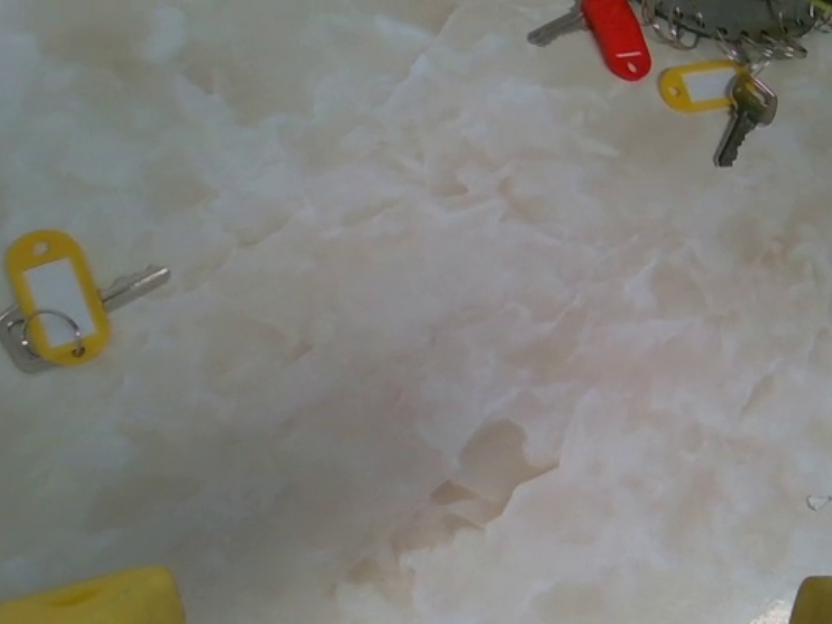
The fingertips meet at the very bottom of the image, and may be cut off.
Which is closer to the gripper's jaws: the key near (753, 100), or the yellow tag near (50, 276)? The yellow tag
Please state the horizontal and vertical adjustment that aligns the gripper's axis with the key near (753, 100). Right by 122 mm, up by 64 mm
